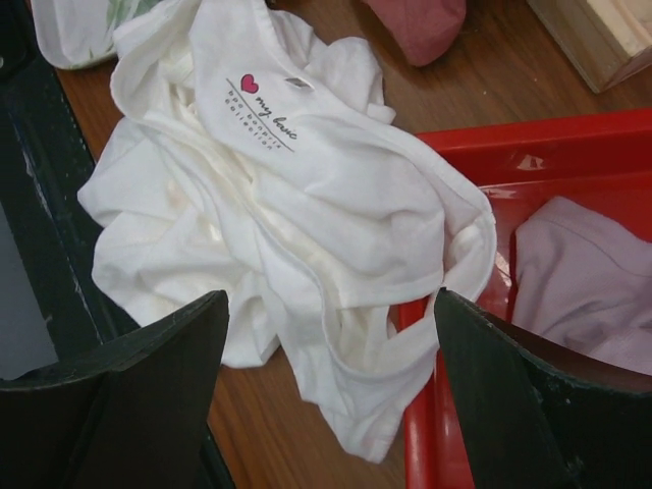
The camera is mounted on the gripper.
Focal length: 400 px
With the gripper as reference, the mauve-pink cloth at (583, 267) sits to the right.
Distance from the claw tips to the red plastic tray at (592, 160) is estimated at 21.3 cm.
The fingertips would draw even with the mauve-pink cloth at (583, 267) after a forward move of 7.5 cm.
